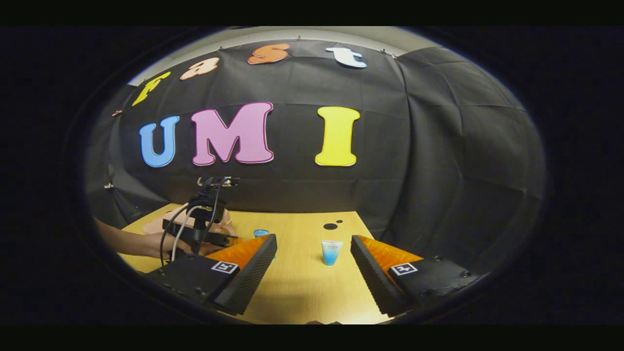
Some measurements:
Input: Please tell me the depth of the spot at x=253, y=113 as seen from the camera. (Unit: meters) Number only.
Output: 0.453
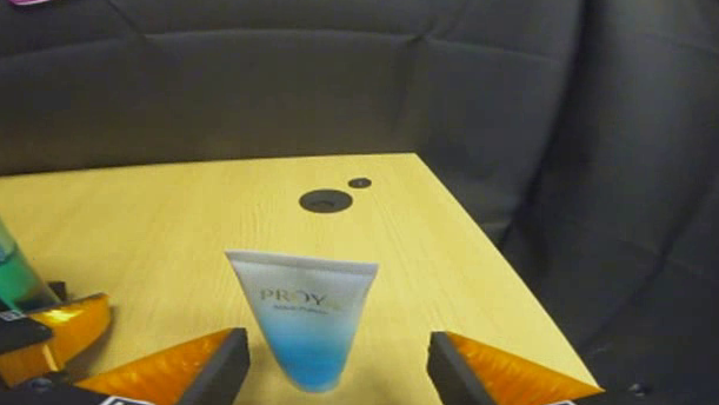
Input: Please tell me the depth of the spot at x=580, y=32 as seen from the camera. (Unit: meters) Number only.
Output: 0.404
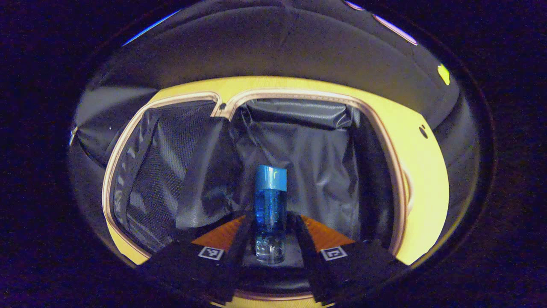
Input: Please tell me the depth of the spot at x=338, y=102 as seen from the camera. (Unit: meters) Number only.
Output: 0.189
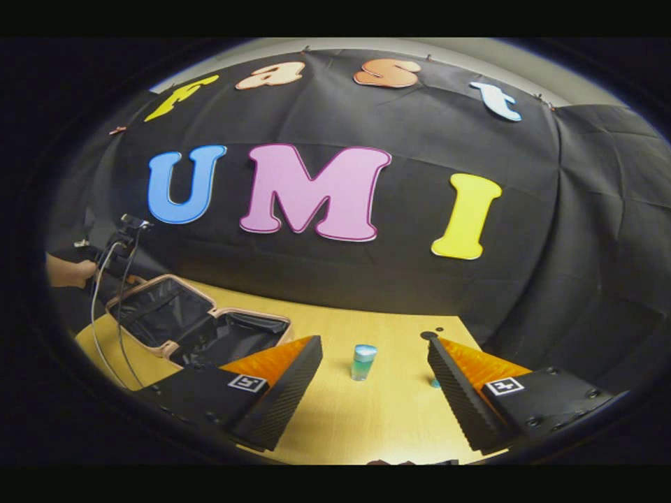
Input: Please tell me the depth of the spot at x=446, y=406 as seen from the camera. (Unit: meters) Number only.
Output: 0.261
